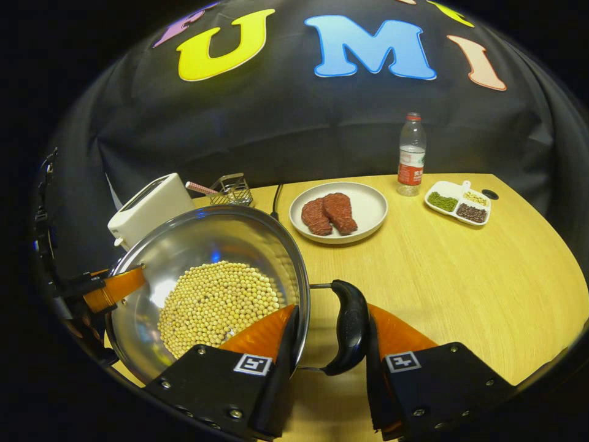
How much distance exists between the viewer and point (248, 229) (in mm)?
231

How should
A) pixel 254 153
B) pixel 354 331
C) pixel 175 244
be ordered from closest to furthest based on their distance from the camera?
pixel 354 331 → pixel 175 244 → pixel 254 153

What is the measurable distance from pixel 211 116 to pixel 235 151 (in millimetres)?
153

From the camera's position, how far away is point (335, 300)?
0.250 m

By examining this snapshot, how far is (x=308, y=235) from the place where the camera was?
0.348m

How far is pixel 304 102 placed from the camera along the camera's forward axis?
429 millimetres

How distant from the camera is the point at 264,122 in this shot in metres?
0.473

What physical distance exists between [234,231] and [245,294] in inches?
3.50

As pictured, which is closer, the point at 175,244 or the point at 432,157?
the point at 175,244

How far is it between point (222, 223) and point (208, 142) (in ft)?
1.388

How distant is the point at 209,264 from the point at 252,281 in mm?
81

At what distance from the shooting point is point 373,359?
0.209ft

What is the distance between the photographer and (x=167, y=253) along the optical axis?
0.249 metres

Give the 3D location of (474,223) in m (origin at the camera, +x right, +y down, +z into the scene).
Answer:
(0.349, 0.003, 0.265)

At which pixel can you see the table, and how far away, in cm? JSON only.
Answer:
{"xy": [470, 276], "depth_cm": 20.1}

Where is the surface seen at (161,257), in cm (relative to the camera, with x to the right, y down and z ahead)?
(-20.5, 5.9, 24.3)

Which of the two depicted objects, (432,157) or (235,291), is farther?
(432,157)

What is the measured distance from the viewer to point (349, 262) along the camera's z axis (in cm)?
30.5
